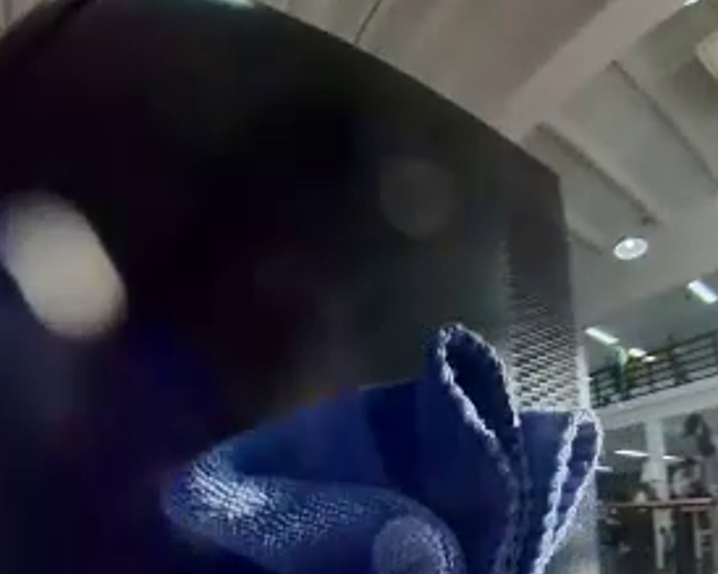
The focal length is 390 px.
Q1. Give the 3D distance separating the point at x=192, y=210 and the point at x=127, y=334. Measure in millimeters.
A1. roughly 61 mm

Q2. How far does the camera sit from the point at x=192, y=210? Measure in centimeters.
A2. Somewhere near 18.1 cm.

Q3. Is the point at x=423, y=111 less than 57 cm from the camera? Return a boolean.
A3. True

